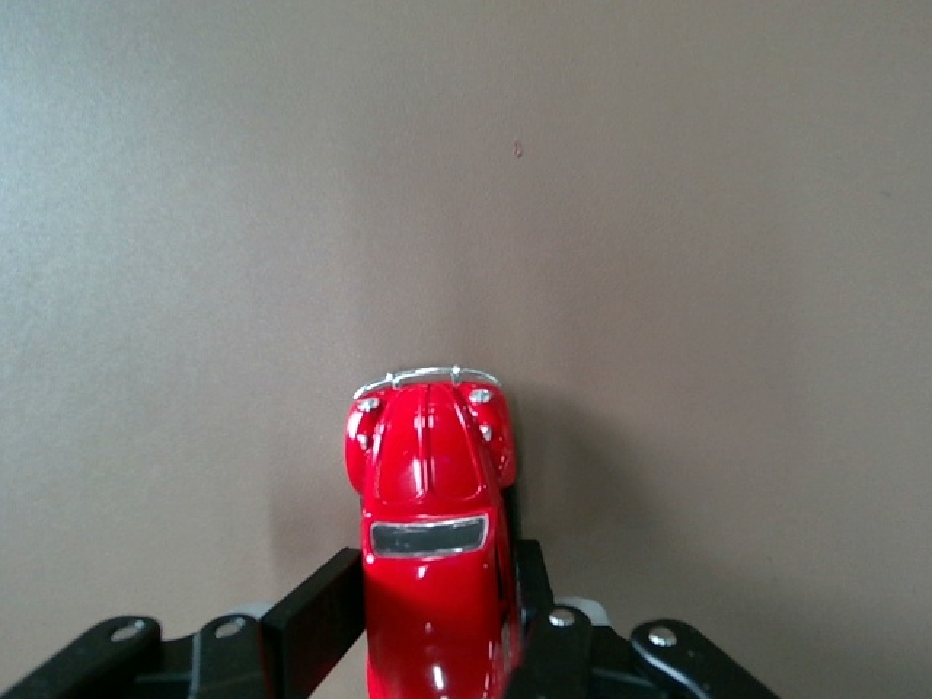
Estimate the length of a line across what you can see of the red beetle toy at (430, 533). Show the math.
Actual size ≈ 3.7 cm
Opposite edges: (362, 535), (509, 531)
Size in pixels = √((509 − 362)² + (535 − 531)²) = 147 px
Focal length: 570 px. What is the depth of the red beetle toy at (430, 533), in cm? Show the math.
Distance = focal length × actual size ÷ size in pixels = 570 × 3.7 ÷ 147 = 14.3 cm
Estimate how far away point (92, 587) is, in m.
0.167
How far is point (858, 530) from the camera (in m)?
0.171
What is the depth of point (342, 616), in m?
0.137
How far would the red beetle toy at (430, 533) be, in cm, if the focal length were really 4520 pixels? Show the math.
Distance = focal length × actual size ÷ size in pixels = 4520 × 3.7 ÷ 147 = 113.8 cm
